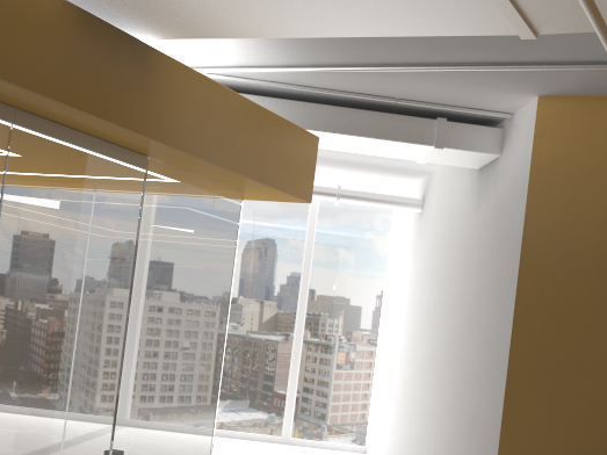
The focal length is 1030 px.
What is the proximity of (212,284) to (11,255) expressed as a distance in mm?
2892

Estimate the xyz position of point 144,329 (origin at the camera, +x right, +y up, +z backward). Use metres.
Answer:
(-1.40, -0.90, -9.01)

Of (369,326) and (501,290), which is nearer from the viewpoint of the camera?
(501,290)

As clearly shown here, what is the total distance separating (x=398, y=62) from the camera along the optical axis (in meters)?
9.58

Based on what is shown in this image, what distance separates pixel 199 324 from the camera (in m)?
9.83

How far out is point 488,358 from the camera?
10667 mm

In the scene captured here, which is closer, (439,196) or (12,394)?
(12,394)

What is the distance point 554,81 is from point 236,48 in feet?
9.69

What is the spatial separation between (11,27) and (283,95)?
5098 millimetres

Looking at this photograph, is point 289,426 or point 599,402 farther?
point 289,426

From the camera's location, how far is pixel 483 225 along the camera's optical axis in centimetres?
1165

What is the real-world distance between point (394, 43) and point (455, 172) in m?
4.75

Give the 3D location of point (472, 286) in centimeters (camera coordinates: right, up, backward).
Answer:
(193, -67, -1175)

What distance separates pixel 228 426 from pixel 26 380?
1023cm

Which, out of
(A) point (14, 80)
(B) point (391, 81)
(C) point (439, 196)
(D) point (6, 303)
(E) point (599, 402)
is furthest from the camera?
(C) point (439, 196)

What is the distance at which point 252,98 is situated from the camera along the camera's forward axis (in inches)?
438

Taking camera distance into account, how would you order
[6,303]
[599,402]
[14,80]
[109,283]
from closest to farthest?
[14,80], [6,303], [109,283], [599,402]

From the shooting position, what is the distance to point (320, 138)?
11551 millimetres

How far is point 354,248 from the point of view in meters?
18.1

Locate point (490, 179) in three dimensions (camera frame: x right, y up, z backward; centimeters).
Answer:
(209, 53, -1163)

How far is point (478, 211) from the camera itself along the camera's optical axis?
11963 millimetres

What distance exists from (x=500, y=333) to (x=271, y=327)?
795cm

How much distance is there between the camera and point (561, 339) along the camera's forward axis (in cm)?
974
